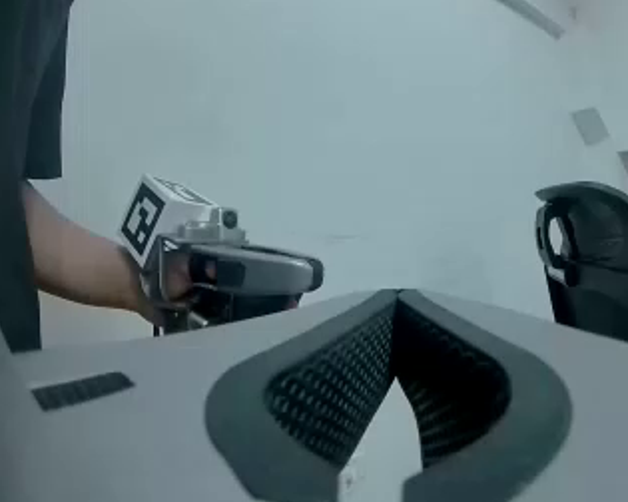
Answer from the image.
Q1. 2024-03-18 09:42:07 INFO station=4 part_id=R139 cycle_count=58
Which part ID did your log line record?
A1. The log line recorded part ID R139.

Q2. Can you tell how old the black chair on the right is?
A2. No, I can't tell the chair's age from what I can see.

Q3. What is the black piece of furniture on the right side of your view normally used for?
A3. Sitting on

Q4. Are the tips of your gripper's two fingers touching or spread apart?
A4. The tips of my gripper's fingers are touching.

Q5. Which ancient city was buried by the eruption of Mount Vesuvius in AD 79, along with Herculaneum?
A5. Pompeii

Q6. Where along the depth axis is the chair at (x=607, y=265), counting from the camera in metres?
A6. 0.361 m

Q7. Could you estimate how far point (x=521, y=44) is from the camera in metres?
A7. 0.928 m

